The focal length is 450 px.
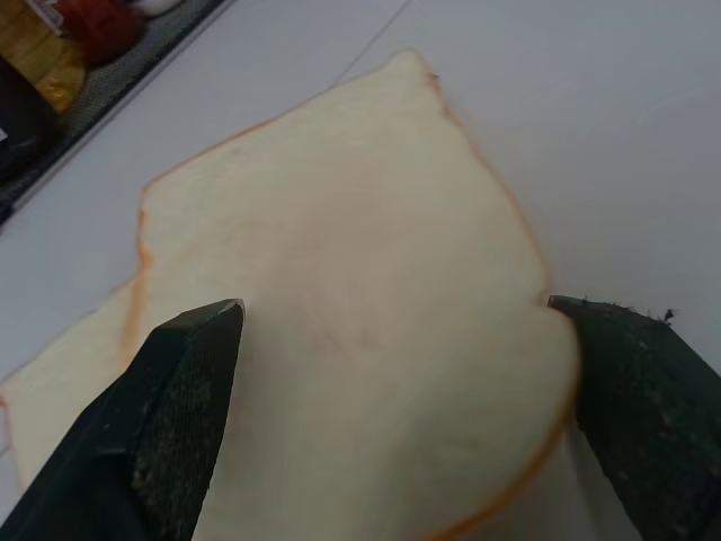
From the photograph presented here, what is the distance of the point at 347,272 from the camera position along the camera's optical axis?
10.8 centimetres

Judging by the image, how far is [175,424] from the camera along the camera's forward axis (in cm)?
6.6

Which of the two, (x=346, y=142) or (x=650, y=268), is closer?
(x=650, y=268)

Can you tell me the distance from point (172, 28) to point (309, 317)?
0.973 feet

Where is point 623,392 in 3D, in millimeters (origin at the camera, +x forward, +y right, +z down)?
(71, 42, 19)

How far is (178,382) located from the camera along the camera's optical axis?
66 mm

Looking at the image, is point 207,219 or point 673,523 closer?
point 673,523

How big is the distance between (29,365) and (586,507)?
0.15 m

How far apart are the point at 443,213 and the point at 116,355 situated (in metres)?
0.09

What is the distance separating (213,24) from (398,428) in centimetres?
30.8

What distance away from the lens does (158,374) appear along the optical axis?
6.5 centimetres

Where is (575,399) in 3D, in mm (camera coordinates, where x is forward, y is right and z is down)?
(80, 39, 23)

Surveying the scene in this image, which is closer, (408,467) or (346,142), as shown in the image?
(408,467)

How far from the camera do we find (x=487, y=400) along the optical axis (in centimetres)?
8.2

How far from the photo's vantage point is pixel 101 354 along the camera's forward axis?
123 mm

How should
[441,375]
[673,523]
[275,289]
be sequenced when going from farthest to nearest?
[275,289]
[441,375]
[673,523]

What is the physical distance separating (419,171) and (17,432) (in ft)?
0.42

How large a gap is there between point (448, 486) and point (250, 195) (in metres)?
0.10

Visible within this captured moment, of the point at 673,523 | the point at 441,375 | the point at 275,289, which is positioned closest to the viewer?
the point at 673,523

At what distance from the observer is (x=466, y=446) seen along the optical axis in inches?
3.09

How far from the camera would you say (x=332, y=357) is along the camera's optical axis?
98 millimetres

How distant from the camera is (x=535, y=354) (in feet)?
0.27

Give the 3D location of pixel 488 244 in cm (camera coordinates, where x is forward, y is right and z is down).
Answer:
(10.1, 2.9, -0.7)
